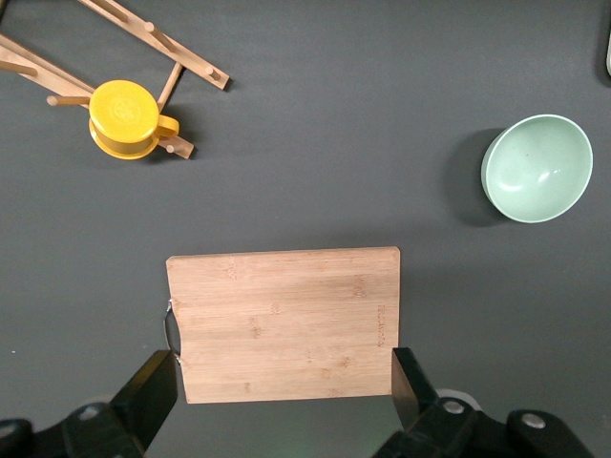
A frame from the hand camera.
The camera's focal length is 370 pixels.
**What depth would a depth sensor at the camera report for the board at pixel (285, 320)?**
546 mm.

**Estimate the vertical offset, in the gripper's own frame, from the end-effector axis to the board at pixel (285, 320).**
99 mm down.

